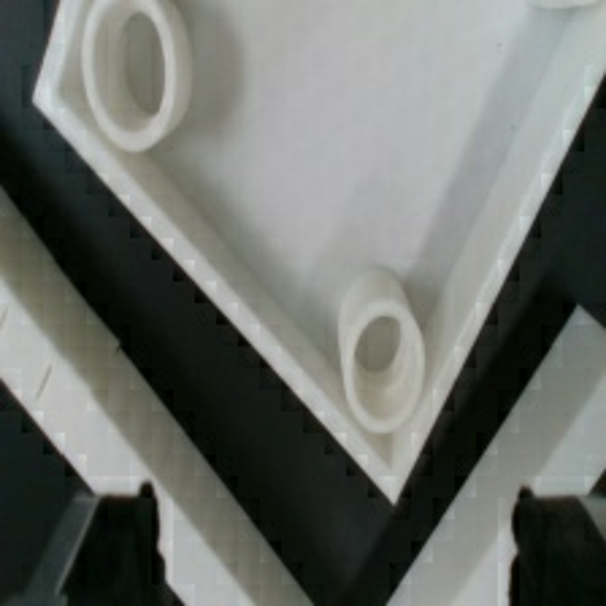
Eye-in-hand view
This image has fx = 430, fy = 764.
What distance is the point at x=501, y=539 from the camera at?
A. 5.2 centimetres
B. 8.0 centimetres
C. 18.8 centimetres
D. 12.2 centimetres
C
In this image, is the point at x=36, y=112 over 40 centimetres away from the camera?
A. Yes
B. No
B
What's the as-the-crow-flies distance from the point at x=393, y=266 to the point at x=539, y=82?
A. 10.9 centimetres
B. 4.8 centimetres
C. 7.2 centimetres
C
